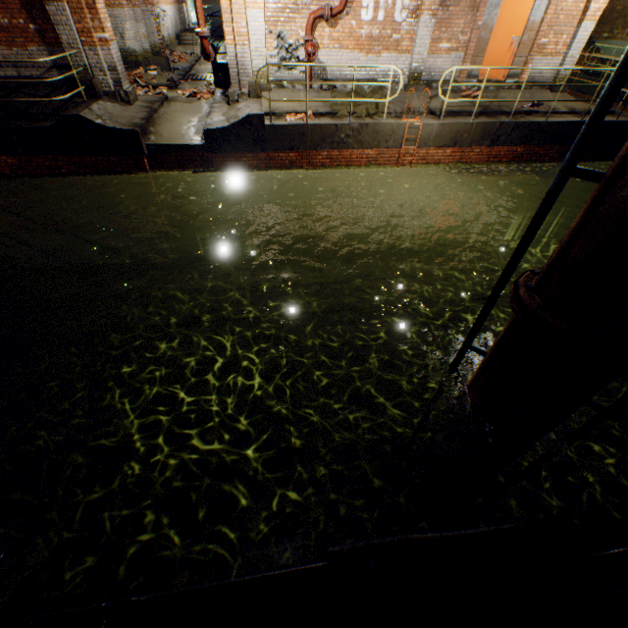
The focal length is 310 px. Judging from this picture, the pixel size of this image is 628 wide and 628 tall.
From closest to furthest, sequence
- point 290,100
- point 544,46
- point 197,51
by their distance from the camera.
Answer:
point 290,100 < point 544,46 < point 197,51

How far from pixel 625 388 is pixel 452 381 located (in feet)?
16.3

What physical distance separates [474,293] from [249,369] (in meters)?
8.54

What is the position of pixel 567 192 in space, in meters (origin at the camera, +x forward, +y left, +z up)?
(11.73, -9.47, 4.53)

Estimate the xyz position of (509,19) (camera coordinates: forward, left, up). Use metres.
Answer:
(9.62, -6.00, 9.04)

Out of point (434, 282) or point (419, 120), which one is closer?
point (419, 120)

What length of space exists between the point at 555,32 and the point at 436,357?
11.1 meters

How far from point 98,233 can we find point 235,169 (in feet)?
16.3

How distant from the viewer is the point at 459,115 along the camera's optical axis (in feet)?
32.9

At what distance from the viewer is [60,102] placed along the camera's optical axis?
352 inches

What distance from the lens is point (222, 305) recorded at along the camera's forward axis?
10.8 m

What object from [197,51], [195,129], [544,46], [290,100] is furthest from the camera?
[197,51]

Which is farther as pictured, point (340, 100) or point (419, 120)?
point (419, 120)

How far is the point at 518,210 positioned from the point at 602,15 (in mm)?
16613

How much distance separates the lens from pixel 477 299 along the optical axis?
11.6 metres

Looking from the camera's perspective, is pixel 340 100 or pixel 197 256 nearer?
pixel 340 100

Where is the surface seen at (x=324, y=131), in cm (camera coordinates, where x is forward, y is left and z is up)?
(901, -30, 522)

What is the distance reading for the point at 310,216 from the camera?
10852 mm

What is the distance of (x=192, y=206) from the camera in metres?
10.2

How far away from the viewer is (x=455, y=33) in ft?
31.9

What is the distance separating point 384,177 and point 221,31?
108ft

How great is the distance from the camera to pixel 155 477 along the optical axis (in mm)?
6996

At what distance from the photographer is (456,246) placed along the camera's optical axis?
12492mm
